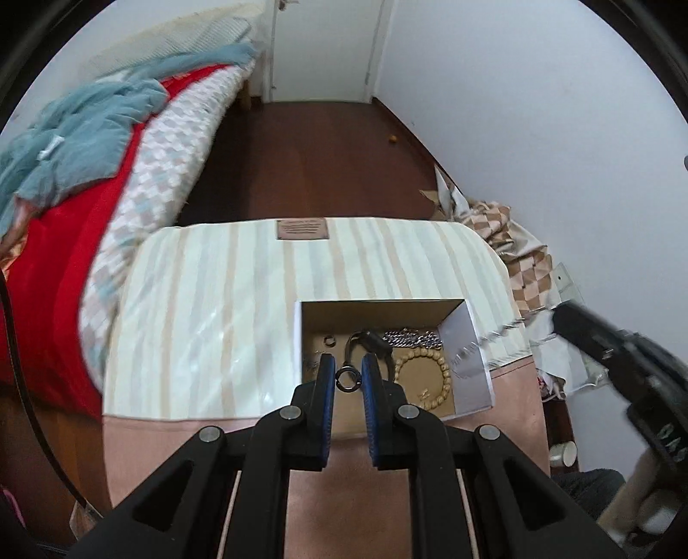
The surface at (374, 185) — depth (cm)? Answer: 121.6 centimetres
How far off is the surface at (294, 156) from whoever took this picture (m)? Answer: 1.271 metres
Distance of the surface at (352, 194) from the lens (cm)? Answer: 115.6 centimetres
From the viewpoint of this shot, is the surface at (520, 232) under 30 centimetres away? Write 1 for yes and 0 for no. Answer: 0
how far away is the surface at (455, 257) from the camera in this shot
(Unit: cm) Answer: 38.9 centimetres
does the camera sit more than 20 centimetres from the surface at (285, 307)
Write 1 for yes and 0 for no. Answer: 1
